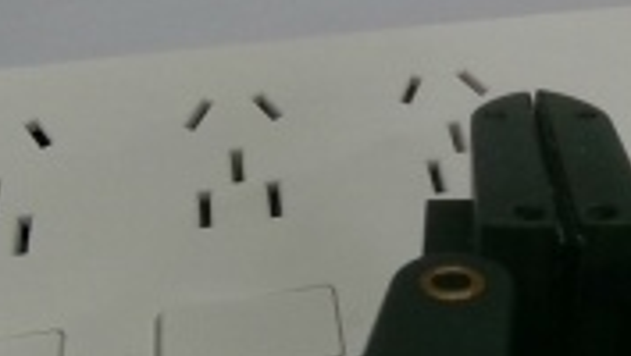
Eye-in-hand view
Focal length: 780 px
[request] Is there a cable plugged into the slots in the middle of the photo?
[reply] No, the slots in the middle are empty.
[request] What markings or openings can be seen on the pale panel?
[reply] It has groups of short, dark slots, some slanted and some upright.
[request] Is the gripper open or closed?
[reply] Almost fully closed
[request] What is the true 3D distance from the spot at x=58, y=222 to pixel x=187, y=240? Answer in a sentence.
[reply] The distance from the spot at x=58, y=222 to pixel x=187, y=240 is 2.3 cm.
